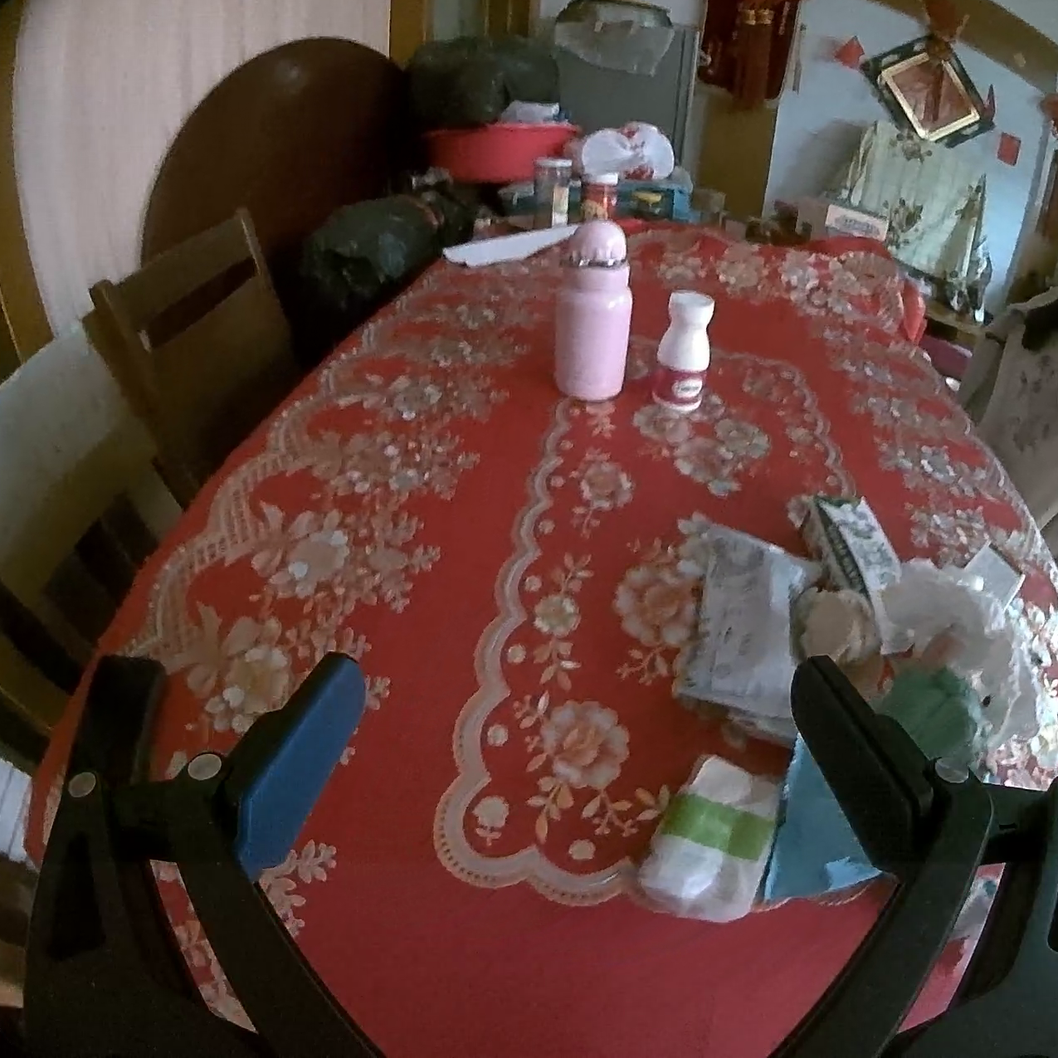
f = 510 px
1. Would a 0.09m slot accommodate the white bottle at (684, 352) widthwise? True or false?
True
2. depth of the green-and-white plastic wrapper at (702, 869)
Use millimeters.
186mm
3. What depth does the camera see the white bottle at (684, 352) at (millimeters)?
432mm
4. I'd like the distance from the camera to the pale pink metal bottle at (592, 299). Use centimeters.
40.5cm
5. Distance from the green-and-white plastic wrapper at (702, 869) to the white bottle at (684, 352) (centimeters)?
39.5cm
